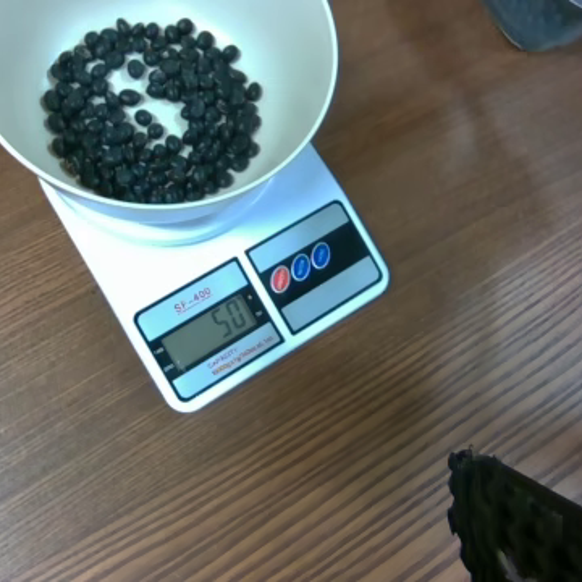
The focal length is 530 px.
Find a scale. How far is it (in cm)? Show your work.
Pixel: (225, 285)
Edges: (110, 301), (329, 172)
Size in the image = √((329 - 110)² + (301 - 172)²) = 254 px
Actual size ≈ 14.9 cm
Depth = focal length × actual size / size in the image = 530 × 14.9 / 254 = 31.1 cm
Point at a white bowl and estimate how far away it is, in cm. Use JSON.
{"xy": [13, 33], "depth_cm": 25.5}
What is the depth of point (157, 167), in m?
0.28
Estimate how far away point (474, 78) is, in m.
0.37
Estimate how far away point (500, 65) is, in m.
0.38
